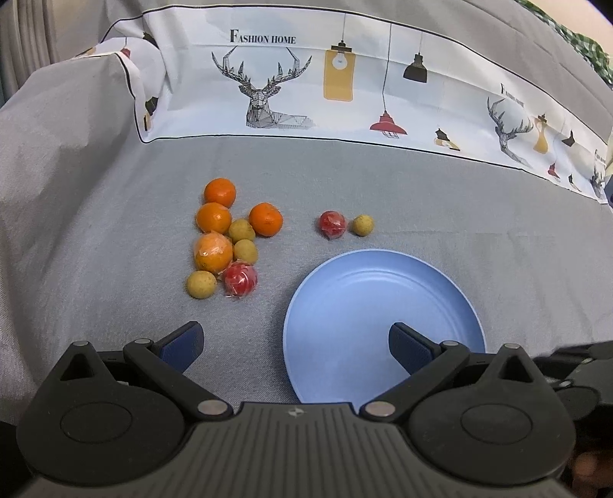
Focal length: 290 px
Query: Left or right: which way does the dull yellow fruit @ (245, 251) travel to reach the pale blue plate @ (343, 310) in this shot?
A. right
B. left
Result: A. right
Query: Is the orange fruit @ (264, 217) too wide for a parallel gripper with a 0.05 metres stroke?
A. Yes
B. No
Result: B. No
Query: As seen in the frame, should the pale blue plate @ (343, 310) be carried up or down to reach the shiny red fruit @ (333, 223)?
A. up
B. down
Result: A. up
